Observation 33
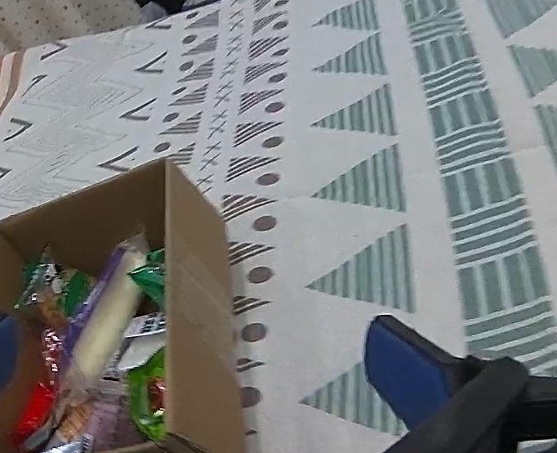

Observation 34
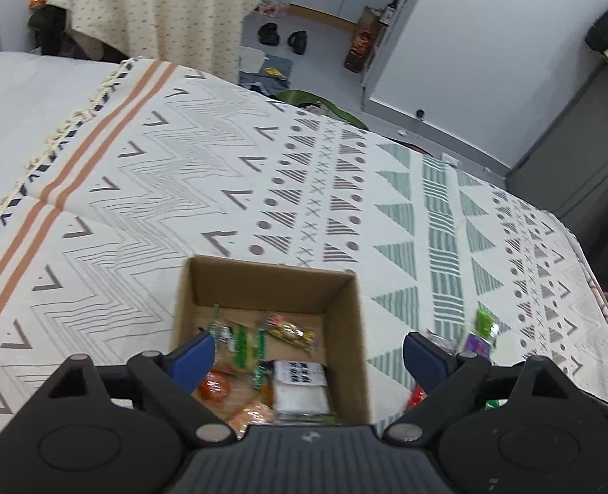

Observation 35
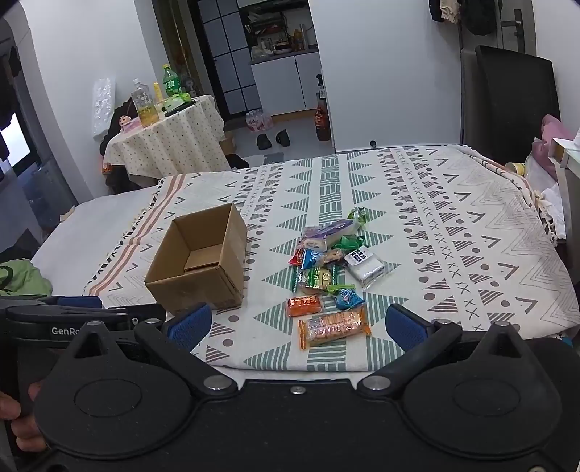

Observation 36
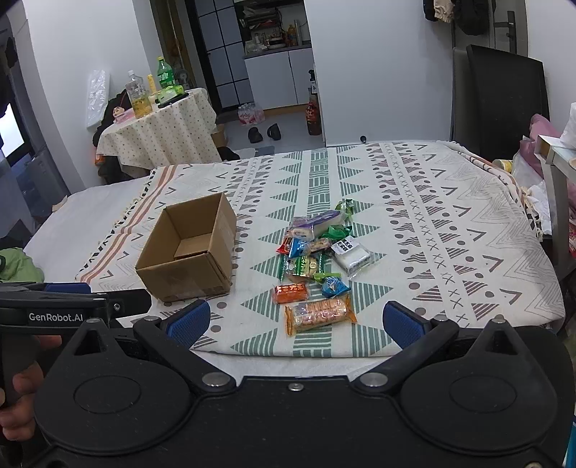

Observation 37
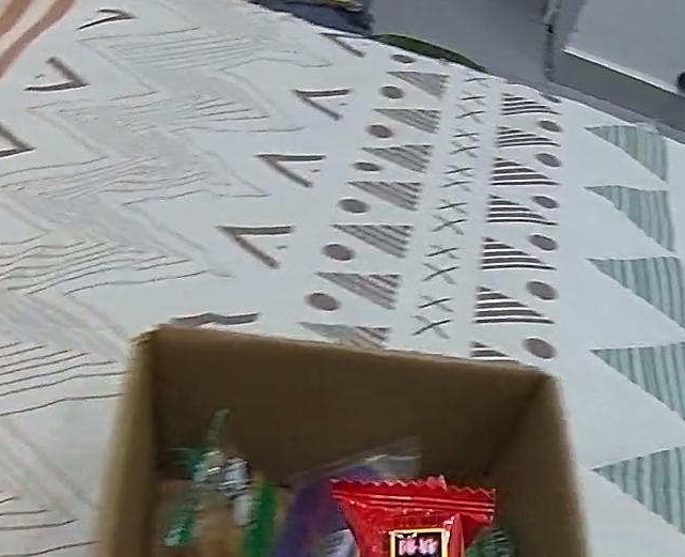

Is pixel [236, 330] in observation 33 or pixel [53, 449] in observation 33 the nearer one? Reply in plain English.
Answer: Pixel [53, 449] in observation 33, it seems.
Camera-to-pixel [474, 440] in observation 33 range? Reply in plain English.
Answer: Its depth is about 74 millimeters.
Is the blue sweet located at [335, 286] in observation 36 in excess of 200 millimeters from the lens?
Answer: Yep
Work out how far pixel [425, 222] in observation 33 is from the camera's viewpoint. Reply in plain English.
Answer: 411 millimeters from the camera.
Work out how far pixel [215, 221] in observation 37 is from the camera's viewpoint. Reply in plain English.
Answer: Its depth is about 470 millimeters.
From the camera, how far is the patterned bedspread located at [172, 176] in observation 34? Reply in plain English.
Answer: Approximately 441 millimeters.
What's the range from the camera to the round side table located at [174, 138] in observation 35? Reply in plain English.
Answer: Approximately 1007 millimeters.
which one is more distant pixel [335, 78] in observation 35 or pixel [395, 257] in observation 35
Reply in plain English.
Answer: It would be pixel [335, 78] in observation 35.
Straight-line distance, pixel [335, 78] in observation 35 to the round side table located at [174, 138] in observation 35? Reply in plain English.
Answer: 1050 millimeters or so.
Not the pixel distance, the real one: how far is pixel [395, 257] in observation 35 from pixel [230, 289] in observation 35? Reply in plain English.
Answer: ~295 millimeters
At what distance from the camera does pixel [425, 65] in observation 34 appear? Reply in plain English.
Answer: Pixel [425, 65] in observation 34 sits about 1261 millimeters away.
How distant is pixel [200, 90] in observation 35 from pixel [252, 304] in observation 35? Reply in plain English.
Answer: Close to 3427 millimeters.
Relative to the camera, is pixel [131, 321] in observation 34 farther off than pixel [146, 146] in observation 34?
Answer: Nope
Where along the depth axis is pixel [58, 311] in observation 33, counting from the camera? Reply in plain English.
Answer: It's 399 millimeters away.
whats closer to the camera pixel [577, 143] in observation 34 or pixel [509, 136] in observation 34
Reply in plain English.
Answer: It's pixel [577, 143] in observation 34.
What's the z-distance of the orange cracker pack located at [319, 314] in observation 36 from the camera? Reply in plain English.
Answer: Estimated at 384 millimeters.
